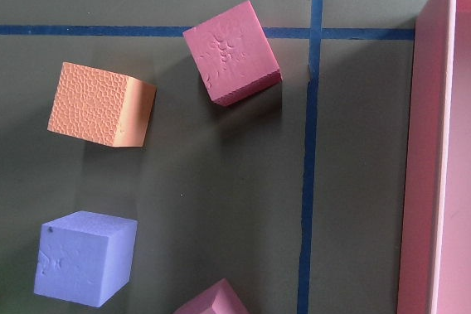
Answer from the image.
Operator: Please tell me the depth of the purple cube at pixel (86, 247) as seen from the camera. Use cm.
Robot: About 31.7 centimetres
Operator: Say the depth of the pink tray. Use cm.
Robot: About 33.2 centimetres
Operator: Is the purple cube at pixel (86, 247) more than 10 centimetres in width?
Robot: No
